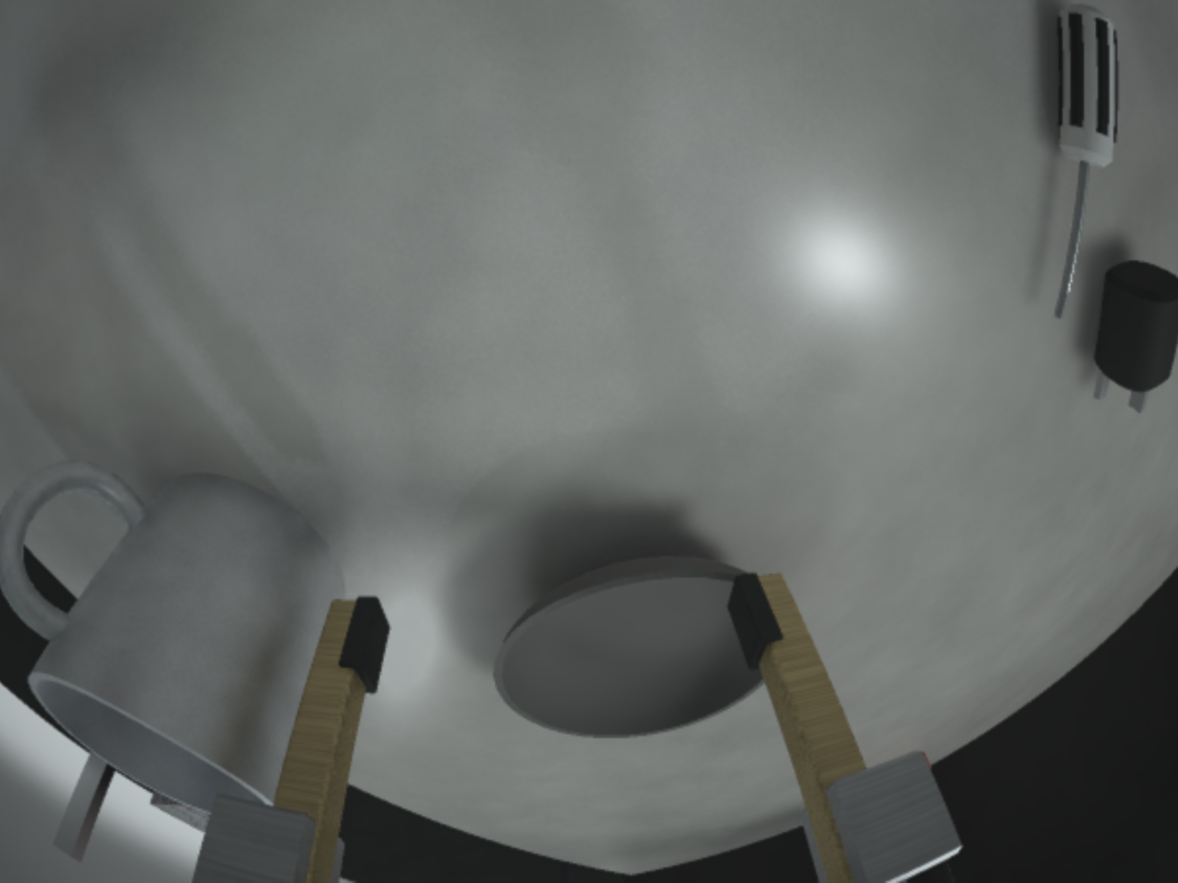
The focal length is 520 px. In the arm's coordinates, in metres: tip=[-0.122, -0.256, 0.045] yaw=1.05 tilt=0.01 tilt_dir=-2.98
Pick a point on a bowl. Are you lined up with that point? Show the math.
Bowl: at (629, 650)
Spot straight below the gripper: (554, 535)
Error right in the image: about 0.027 m
Error up in the image: about -0.063 m
Image right, in the arm's axes = (cos(yaw), sin(yaw)) = (cos(1.05), sin(1.05)) = (0.498, 0.867)
Image up, in the arm's axes = (-sin(yaw), cos(yaw)) = (-0.867, 0.498)
Move = error right * image right + error up * image up = 0.027 * (0.498, 0.867) + (-0.063) * (-0.867, 0.498) = (0.068, -0.008) m
Goal = tip + move = (-0.122, -0.256) + (0.068, -0.008) = (-0.054, -0.264) m
Distance to move = sqrt(0.068^2 + (-0.008)^2) = 0.068 m
Lined up (within 0.02 m)? 0.068 >= 0.02, so no
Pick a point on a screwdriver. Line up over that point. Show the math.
Screwdriver: at (1065, 124)
Spot straight below the gripper: (554, 535)
Error right in the image: about 0.171 m
Error up in the image: about 0.146 m
Image right, in the arm's axes = (cos(yaw), sin(yaw)) = (cos(1.05), sin(1.05)) = (0.498, 0.867)
Image up, in the arm's axes = (-sin(yaw), cos(yaw)) = (-0.867, 0.498)
Move = error right * image right + error up * image up = 0.171 * (0.498, 0.867) + 0.146 * (-0.867, 0.498) = (-0.041, 0.221) m
Goal = tip + move = (-0.122, -0.256) + (-0.041, 0.221) = (-0.163, -0.035) m
Distance to move = sqrt((-0.041)^2 + 0.221^2) = 0.225 m
Already lined up (within 0.02 m)? 0.225 >= 0.02, so no
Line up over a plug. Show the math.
Plug: at (1126, 329)
Spot straight below the gripper: (554, 535)
Error right in the image: about 0.222 m
Error up in the image: about 0.081 m
Image right, in the arm's axes = (cos(yaw), sin(yaw)) = (cos(1.05), sin(1.05)) = (0.498, 0.867)
Image up, in the arm's axes = (-sin(yaw), cos(yaw)) = (-0.867, 0.498)
Move = error right * image right + error up * image up = 0.222 * (0.498, 0.867) + 0.081 * (-0.867, 0.498) = (0.040, 0.233) m
Goal = tip + move = (-0.122, -0.256) + (0.040, 0.233) = (-0.082, -0.023) m
Distance to move = sqrt(0.040^2 + 0.233^2) = 0.236 m
Already lined up (within 0.02 m)? 0.236 >= 0.02, so no
